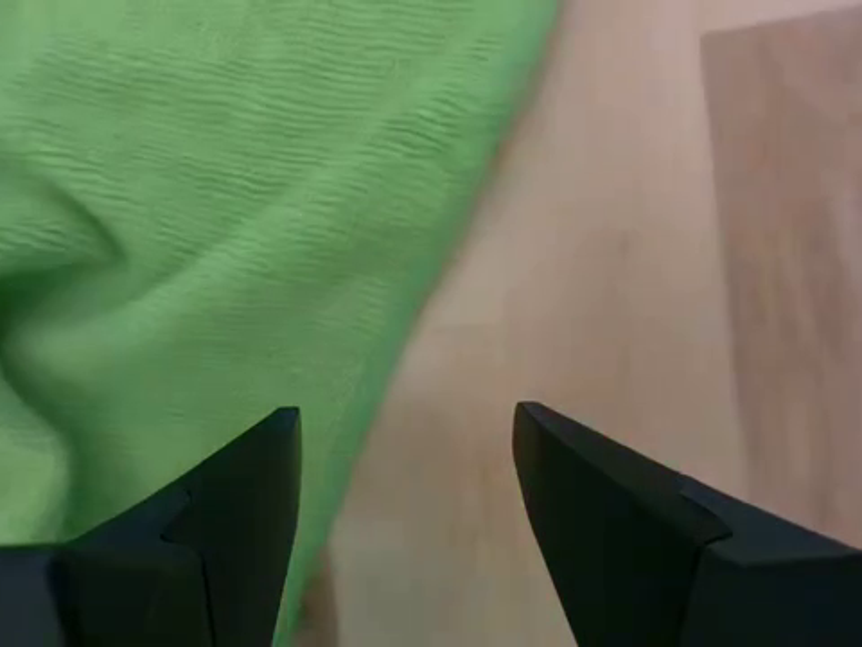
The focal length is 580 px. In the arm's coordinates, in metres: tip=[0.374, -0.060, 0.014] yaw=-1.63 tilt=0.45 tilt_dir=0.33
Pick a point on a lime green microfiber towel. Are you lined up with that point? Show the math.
Lime green microfiber towel: pixel (123, 196)
Going straight down, the gripper lands at: (413, 422)
Gap right in the picture ≈ -0.067 m
Gap up in the picture ≈ 0.053 m
Picture right, in the arm's axes = (cos(yaw), sin(yaw)) = (cos(-1.63), sin(-1.63)) = (-0.059, -0.998)
Picture up, in the arm's axes = (-sin(yaw), cos(yaw)) = (0.998, -0.059)
Move = gap right · picture right + gap up · picture up = -0.067 · (-0.059, -0.998) + 0.053 · (0.998, -0.059) = (0.057, 0.064) m
Target = tip + move = (0.374, -0.060) + (0.057, 0.064) = (0.431, 0.004) m
Distance to move = √(0.057² + 0.064²) = 0.086 m
Lined up (within 0.02 m)? 0.086 ≥ 0.02, so no
